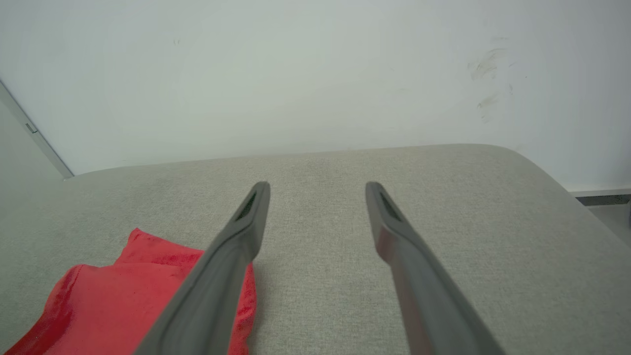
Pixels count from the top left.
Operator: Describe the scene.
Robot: A two-fingered gripper reaches over a grey, speckled surface with a rounded corner. A piece of red fabric lies on the left, partly behind one of the fingers. Behind the surface is a pale wall with a few faint smudges at the upper right.
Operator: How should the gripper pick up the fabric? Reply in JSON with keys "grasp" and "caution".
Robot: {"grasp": "pinch a raised fold or edge between the two fingers", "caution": "lift slowly and avoid pressing the fingertips into the surface below"}
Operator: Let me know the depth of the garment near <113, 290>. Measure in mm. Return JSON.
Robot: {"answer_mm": 246}
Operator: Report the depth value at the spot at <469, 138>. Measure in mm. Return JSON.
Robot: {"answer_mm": 655}
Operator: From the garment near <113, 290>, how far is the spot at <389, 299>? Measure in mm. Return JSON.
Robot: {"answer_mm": 290}
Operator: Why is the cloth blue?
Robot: The cloth isn't blue; it's red.
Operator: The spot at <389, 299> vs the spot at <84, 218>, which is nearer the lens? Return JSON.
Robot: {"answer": "spot at <389, 299>"}
